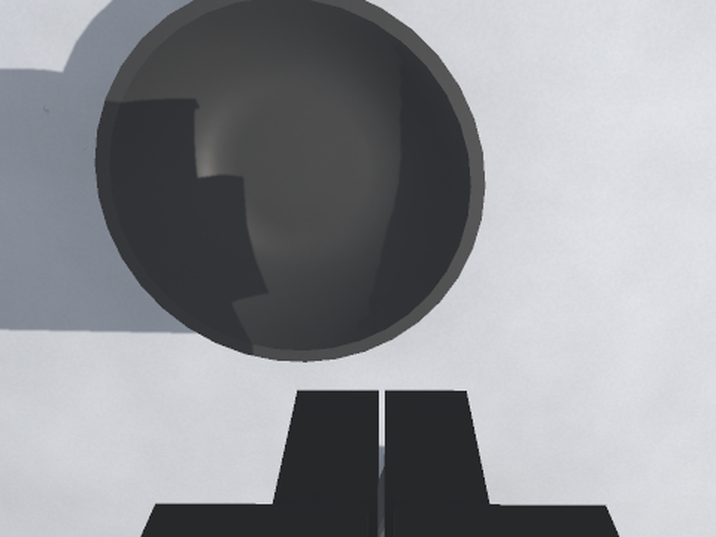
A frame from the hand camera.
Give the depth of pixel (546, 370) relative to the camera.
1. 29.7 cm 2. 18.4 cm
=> 2
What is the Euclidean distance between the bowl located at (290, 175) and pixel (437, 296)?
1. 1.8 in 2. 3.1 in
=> 1
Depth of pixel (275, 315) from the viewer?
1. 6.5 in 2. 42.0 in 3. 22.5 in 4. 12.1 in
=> 1
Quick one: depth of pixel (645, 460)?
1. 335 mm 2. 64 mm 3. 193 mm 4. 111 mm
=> 3
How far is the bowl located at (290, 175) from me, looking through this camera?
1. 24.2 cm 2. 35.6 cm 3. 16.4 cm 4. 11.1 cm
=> 3
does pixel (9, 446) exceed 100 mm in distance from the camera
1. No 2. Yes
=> 2
